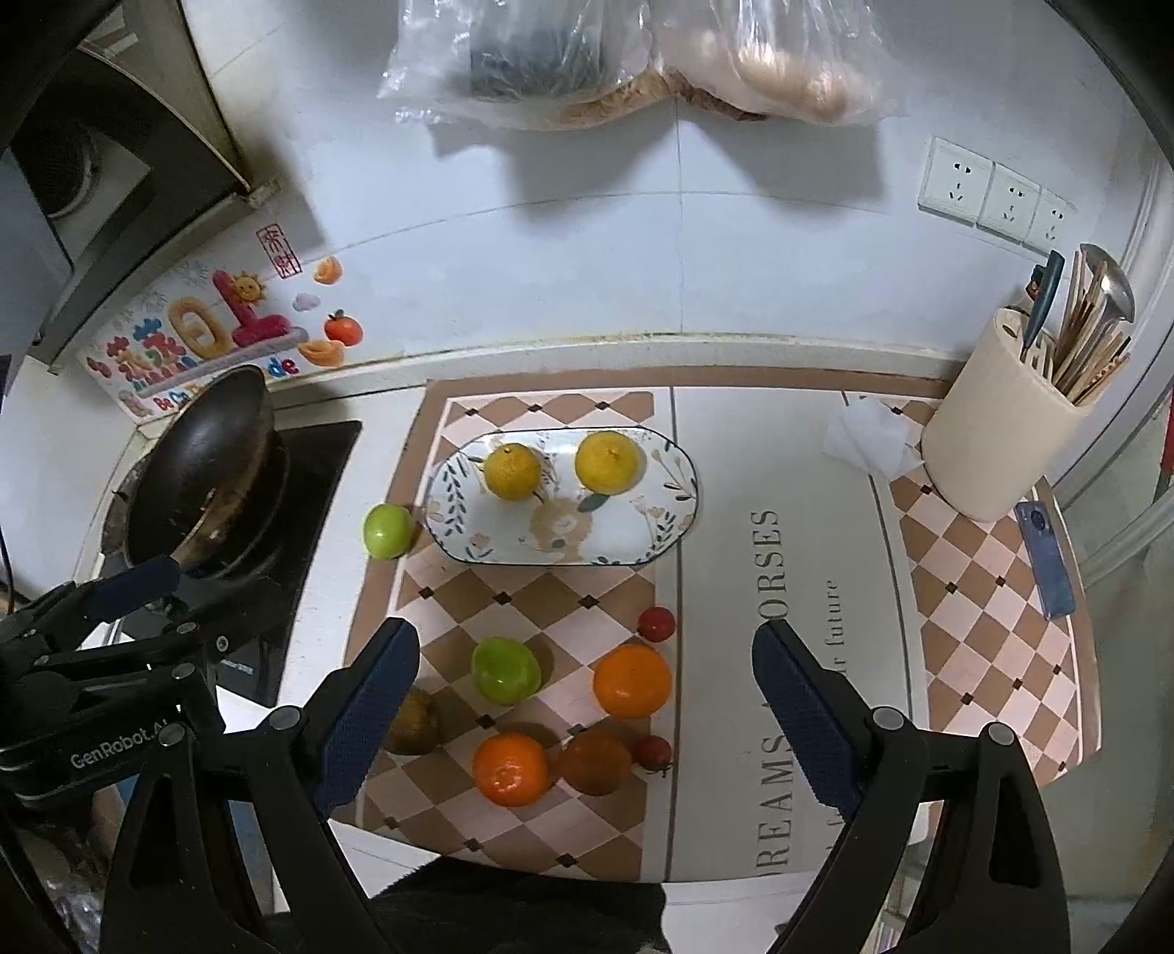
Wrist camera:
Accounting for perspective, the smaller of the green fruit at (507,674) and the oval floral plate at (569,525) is the green fruit.
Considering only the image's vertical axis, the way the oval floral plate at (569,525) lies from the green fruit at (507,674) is up.
